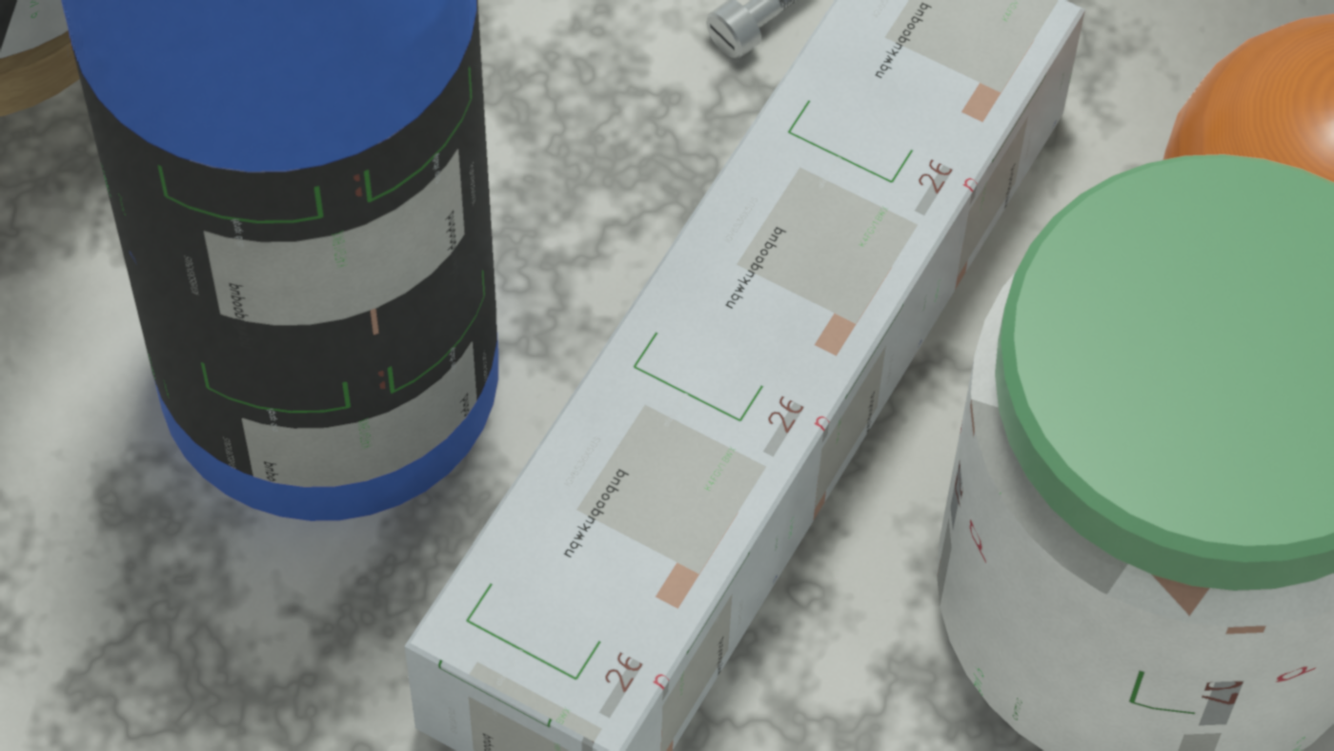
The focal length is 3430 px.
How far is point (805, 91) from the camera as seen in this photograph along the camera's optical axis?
26.39 inches

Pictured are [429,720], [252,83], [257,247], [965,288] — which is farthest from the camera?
[965,288]

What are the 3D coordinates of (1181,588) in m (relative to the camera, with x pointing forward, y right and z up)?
(0.573, 0.086, -0.036)

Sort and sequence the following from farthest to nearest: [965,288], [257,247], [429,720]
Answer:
[965,288]
[429,720]
[257,247]

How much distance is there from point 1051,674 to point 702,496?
0.233ft

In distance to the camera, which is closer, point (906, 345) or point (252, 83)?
point (252, 83)

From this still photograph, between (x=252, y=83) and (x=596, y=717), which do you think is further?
(x=596, y=717)

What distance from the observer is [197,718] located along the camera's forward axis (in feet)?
2.125

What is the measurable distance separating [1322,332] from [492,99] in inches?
8.15

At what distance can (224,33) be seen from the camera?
20.87 inches

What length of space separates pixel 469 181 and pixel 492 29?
0.131 m

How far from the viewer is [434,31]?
0.547 meters

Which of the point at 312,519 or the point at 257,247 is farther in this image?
the point at 312,519

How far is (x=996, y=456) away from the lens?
587mm

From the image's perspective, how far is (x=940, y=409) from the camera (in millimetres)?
682

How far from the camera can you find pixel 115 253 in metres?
0.696

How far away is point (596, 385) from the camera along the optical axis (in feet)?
2.095

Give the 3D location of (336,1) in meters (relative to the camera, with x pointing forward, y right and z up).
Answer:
(0.531, -0.051, 0.058)

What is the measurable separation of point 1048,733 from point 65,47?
22.7 cm

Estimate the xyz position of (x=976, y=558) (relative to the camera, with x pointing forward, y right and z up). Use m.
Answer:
(0.613, 0.055, -0.033)

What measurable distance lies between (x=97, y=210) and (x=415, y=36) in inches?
6.97

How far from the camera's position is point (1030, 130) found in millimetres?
688

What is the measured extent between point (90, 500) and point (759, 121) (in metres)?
0.150
